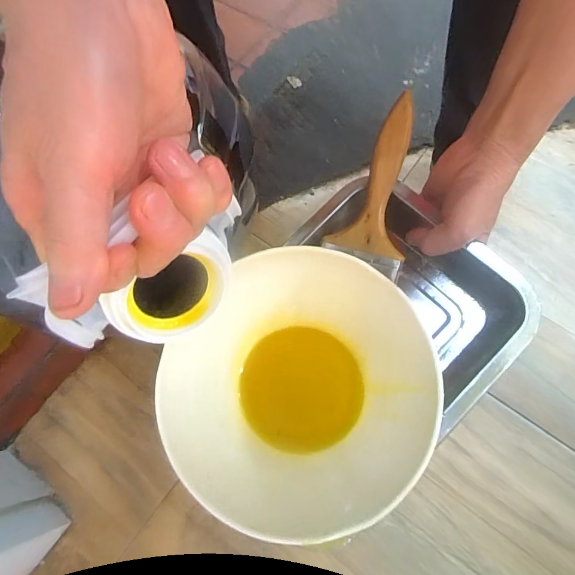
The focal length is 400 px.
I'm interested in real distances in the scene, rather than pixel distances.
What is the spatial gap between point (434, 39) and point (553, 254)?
1.420 feet

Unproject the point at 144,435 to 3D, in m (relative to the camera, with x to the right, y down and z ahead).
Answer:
(-0.204, 0.211, 0.573)

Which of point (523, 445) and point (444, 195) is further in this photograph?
point (523, 445)

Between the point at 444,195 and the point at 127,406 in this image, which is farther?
the point at 127,406

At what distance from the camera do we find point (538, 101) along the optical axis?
0.260 meters

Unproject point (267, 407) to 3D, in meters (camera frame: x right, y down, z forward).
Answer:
(-0.017, 0.099, 0.332)

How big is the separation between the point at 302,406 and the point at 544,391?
46.2 centimetres

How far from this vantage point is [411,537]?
530 mm

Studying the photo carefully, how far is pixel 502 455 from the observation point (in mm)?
561

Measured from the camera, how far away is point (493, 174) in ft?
0.939

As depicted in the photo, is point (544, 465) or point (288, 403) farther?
point (544, 465)

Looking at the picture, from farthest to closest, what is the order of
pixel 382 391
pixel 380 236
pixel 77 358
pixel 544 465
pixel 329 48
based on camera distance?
pixel 329 48, pixel 77 358, pixel 544 465, pixel 380 236, pixel 382 391

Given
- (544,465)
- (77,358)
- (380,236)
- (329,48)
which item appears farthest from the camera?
(329,48)

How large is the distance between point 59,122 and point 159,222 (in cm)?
4.4

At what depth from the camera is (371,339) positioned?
311 mm

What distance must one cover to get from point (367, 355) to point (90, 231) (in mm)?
231

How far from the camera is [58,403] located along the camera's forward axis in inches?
23.97

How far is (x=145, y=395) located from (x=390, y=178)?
470 millimetres

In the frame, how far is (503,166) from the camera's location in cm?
28.6

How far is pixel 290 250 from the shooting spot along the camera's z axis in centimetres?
29.7

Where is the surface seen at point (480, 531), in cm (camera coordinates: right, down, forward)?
(24.9, 31.5, 52.0)

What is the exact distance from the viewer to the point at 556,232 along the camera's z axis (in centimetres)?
67.7

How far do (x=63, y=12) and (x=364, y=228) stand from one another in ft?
0.829
